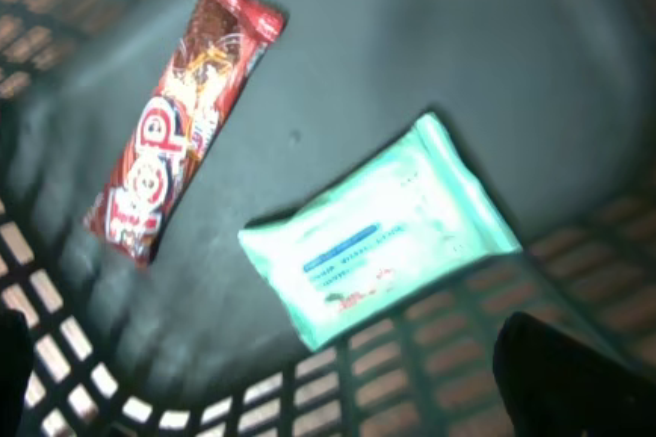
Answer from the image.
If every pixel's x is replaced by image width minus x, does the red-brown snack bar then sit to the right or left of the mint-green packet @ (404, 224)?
right

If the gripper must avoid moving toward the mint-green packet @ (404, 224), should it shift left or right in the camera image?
left

